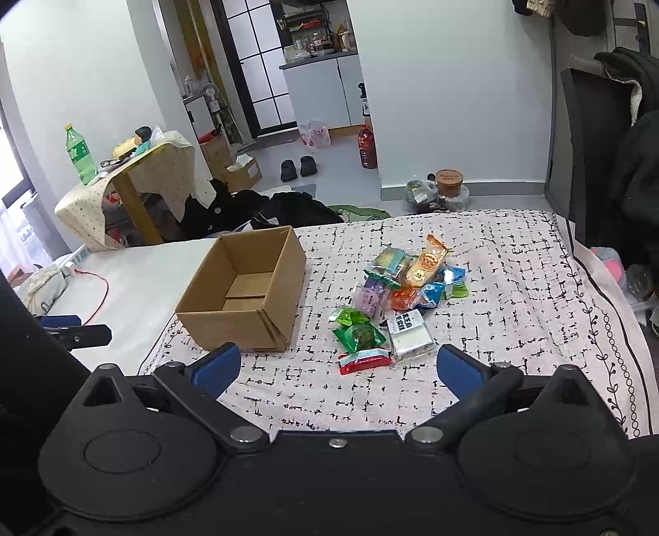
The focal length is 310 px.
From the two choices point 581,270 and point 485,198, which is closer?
point 581,270

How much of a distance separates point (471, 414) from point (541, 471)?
2.6cm

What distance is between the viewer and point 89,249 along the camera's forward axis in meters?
0.965

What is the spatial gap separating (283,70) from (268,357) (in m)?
2.609

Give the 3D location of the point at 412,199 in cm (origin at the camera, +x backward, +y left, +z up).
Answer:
(-140.6, -35.2, 34.4)

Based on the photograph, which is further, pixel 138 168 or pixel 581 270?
pixel 138 168

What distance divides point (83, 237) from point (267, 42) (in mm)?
2743

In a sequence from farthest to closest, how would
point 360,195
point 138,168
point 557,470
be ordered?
point 360,195 → point 138,168 → point 557,470

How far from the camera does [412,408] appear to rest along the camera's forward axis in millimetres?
334

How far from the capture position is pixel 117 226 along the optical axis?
4.492ft

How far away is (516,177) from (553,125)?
1.200 ft

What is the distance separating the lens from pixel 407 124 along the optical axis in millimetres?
1366

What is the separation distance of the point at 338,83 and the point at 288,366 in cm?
251.3

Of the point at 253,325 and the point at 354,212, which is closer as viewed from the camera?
the point at 253,325

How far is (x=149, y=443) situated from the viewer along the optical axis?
1.81 inches

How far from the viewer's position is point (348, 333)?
41.4 centimetres

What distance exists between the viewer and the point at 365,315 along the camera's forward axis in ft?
1.465

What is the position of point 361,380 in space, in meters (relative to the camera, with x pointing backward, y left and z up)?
(-0.383, -0.031, -0.140)

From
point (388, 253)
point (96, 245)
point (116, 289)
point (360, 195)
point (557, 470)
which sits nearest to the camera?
point (557, 470)

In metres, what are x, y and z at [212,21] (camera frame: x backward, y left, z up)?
(-2.239, 1.324, 2.659)

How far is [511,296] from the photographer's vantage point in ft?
1.300

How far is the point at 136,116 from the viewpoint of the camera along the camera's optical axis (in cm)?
138.3

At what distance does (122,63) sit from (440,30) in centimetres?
171.8
